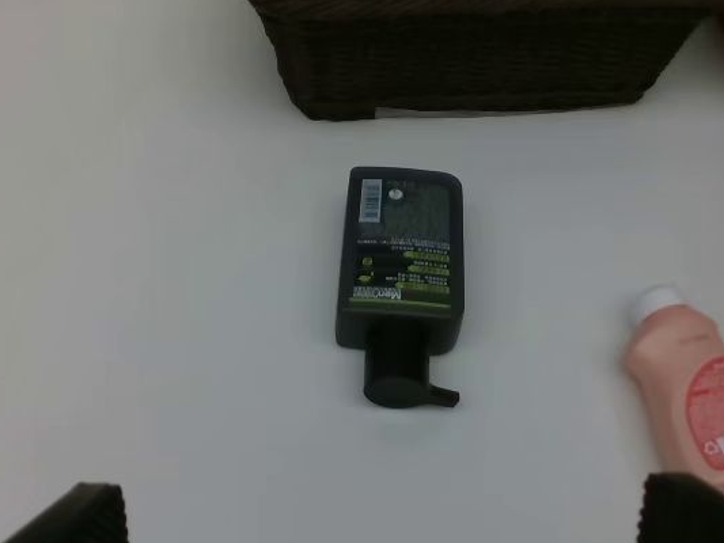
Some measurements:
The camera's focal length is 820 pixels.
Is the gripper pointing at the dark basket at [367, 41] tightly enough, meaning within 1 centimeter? No.
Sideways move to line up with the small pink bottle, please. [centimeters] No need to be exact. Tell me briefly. It's 16 centimeters right.
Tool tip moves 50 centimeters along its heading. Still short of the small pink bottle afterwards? No.
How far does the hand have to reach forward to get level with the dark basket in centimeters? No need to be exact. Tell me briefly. Around 39 centimeters to go.
